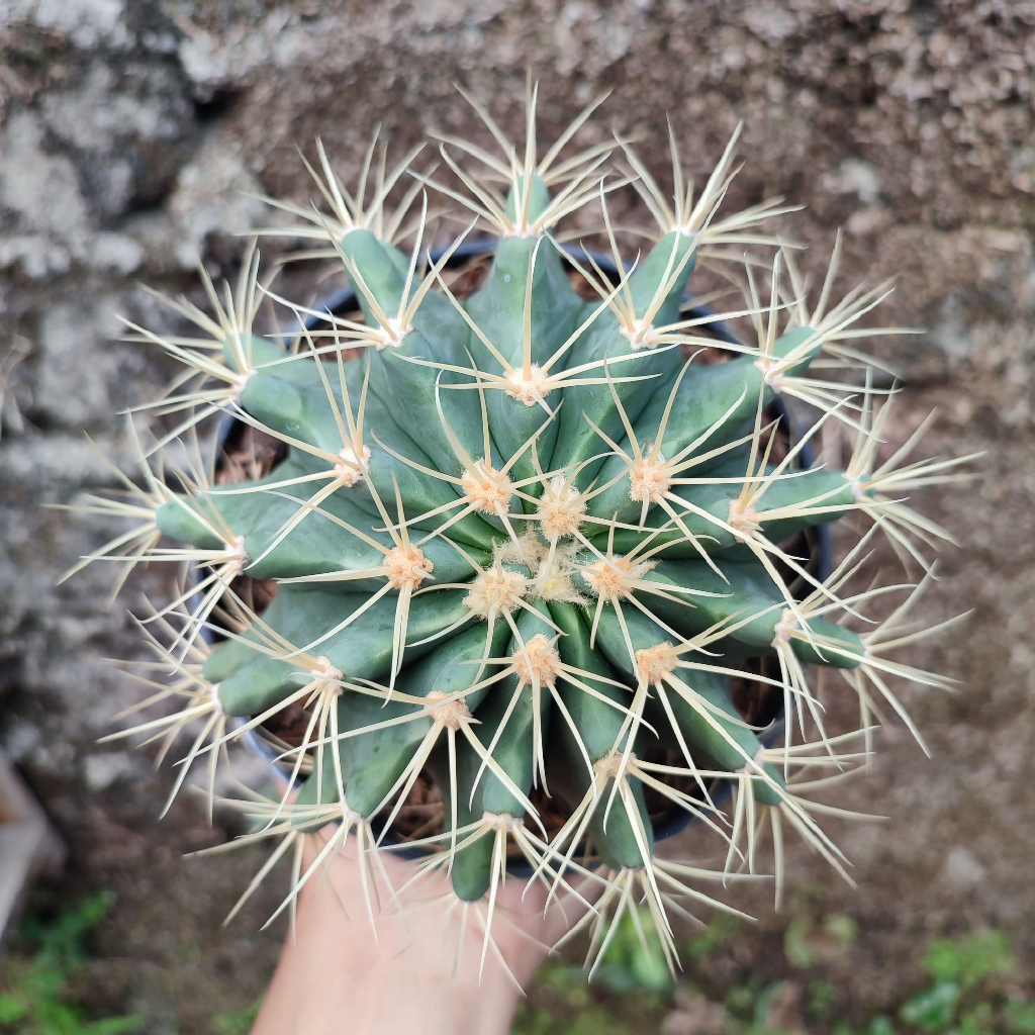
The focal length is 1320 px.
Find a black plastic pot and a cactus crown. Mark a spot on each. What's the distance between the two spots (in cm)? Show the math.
Black plastic pot: at (719, 333), depth ≈ 31.5 cm
Cactus crown: at (525, 534), depth ≈ 24.5 cm
Gap in the image plane ≈ 6.7 cm
Depth gap = 31.5 - 24.5 = 7.0 cm
Straight-line distance = √(gap in the image plane² + depth gap²) = √(6.7² + 7.0²) = 9.7 cm
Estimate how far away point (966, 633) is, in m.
0.388
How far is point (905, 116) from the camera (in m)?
0.347
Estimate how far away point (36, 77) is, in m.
0.340
